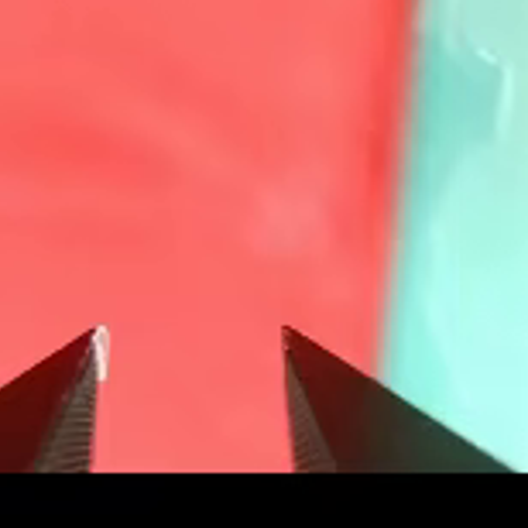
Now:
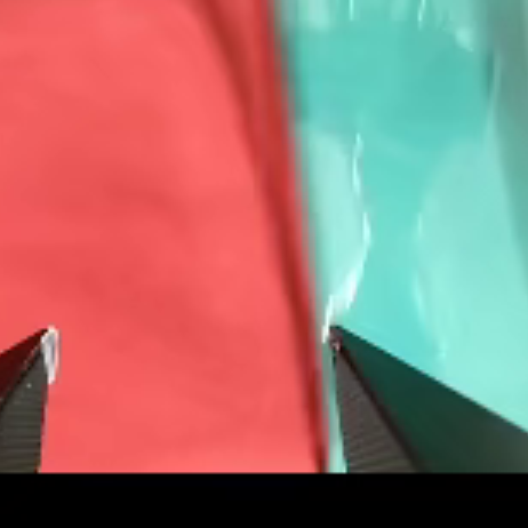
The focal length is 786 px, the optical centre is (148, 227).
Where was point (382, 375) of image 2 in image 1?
on the gripper
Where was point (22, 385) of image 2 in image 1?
on the gripper
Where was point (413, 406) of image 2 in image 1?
on the gripper
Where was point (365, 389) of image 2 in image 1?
on the gripper
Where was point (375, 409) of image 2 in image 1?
on the gripper
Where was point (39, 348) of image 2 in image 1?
on the gripper
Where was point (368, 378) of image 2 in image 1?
on the gripper
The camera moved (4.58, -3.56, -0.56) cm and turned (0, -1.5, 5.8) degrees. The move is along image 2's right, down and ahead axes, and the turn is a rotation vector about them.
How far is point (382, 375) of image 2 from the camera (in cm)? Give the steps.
Match in image 1: it moves with the camera, so can't triangulate
Estimated depth ≈ 13.8 cm
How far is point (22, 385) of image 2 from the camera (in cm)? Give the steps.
Match in image 1: it moves with the camera, so can't triangulate
Estimated depth ≈ 14.2 cm
